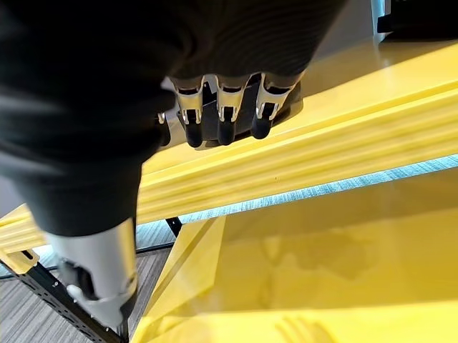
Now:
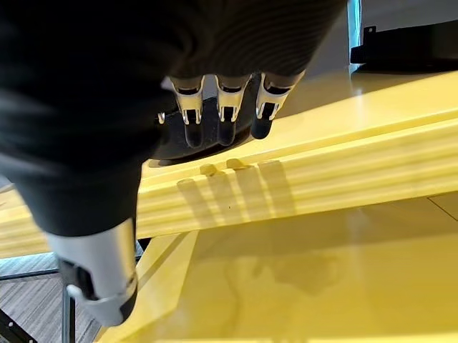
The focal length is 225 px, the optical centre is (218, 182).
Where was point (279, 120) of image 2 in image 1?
[310, 97]
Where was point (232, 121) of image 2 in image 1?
on the gripper
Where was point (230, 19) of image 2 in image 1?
on the gripper
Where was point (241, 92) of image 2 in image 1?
on the gripper
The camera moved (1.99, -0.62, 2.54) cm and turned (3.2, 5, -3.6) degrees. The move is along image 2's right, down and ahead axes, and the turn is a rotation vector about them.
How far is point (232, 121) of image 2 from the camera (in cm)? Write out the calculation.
Same point in image 1: it moves with the camera, so can't triangulate
Estimated depth ≈ 15.5 cm
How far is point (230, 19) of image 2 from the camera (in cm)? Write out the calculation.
Same point in image 1: it moves with the camera, so can't triangulate
Estimated depth ≈ 5.7 cm
